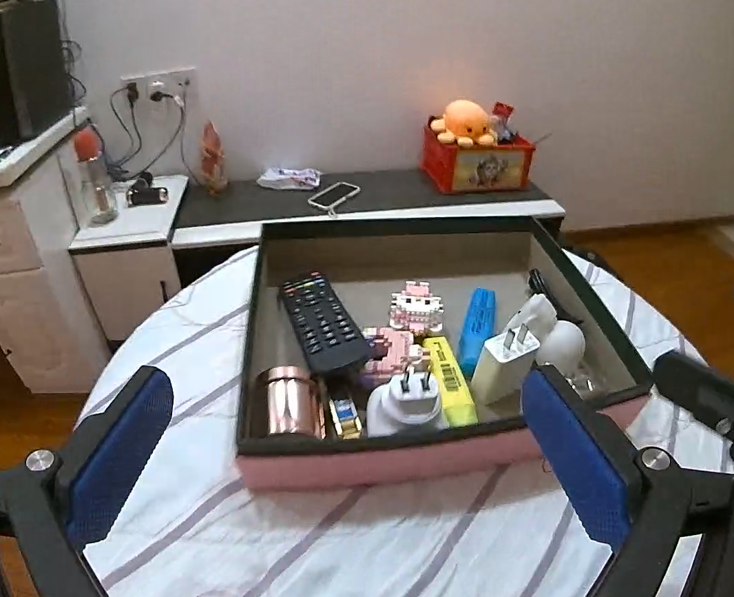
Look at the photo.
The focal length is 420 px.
| nearer the camera, the remote at pixel [321, 325] or the round table at pixel [354, 566] | The round table. |
| measured depth of the surface at [184, 531] | 0.214m. |
| viewer distance to the box at pixel [389, 460] | 0.235m. |
| the surface at [121, 217] range from camera | 1.025m. |
